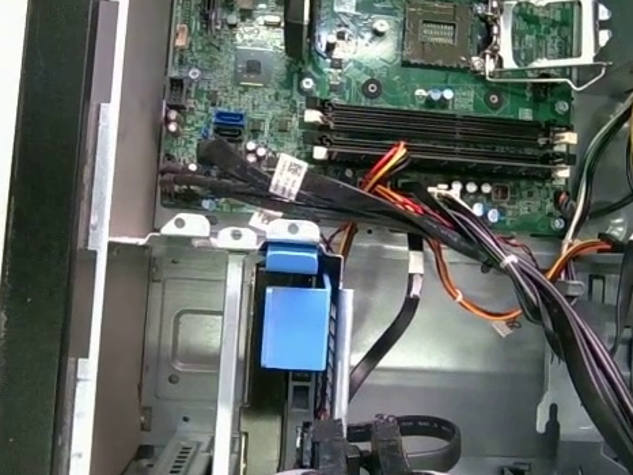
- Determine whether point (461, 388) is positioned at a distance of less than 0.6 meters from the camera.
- yes
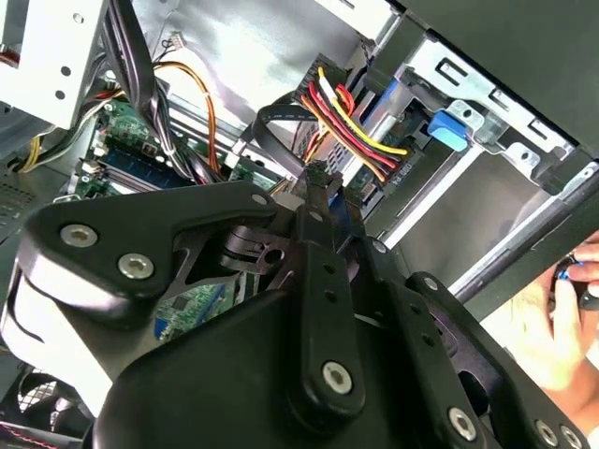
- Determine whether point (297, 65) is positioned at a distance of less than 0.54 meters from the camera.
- yes
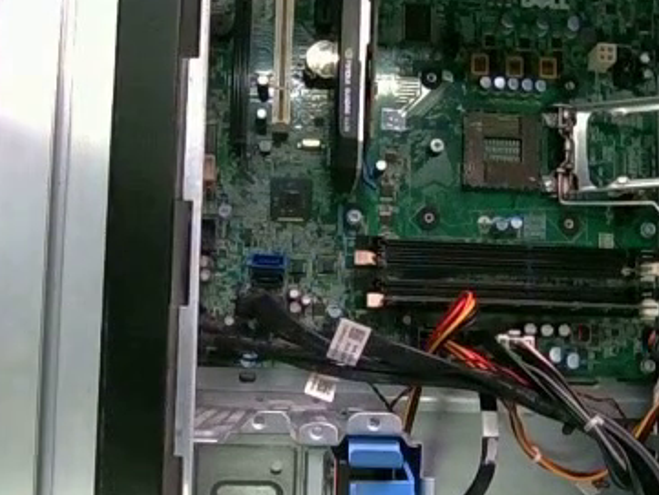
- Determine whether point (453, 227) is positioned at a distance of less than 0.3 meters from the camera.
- no
